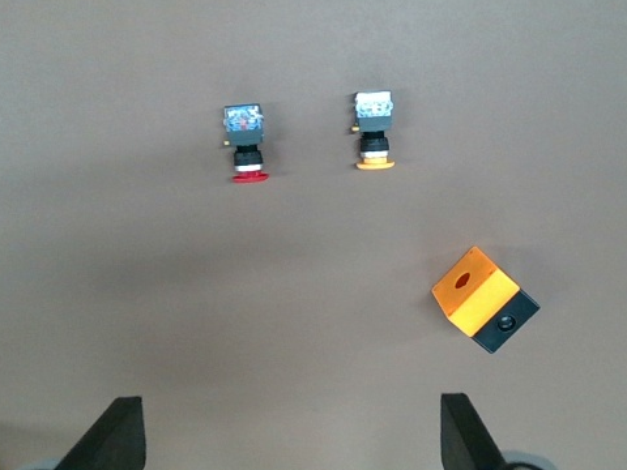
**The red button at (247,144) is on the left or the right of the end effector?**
left

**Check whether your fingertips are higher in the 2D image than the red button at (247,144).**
no

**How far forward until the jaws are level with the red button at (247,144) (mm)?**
353

